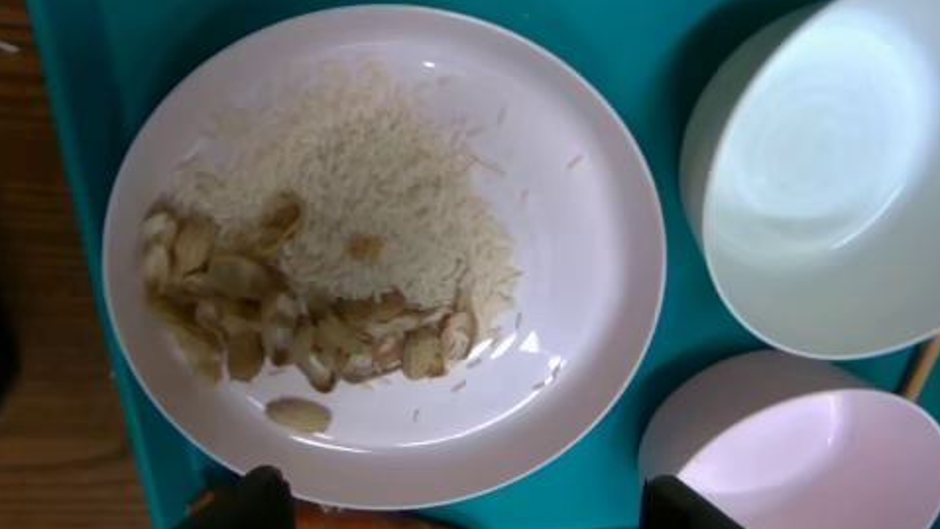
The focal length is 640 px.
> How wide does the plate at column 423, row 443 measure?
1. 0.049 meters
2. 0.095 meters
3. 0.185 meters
3
